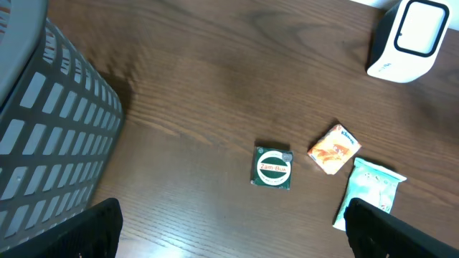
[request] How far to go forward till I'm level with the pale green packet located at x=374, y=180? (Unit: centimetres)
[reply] 24.2 centimetres.
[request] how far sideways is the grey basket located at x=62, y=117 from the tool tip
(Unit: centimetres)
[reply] 15.3 centimetres to the left.
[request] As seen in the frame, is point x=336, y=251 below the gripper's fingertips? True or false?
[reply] True.
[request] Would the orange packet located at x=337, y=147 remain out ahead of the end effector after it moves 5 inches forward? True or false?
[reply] True.
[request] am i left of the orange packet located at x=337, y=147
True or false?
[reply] True.
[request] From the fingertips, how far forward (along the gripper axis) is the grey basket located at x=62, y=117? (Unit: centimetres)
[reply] 12.4 centimetres.
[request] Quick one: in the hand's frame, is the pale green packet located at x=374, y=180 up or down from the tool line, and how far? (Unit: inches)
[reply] 6.9 inches down.
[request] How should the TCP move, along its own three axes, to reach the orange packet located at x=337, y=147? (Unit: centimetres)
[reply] 18.1 centimetres to the right, then 12.8 centimetres down, then 26.9 centimetres forward.
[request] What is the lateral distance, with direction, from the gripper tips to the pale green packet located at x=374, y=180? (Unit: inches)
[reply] 9.5 inches to the right.
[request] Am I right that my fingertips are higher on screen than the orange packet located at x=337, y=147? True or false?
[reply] False.
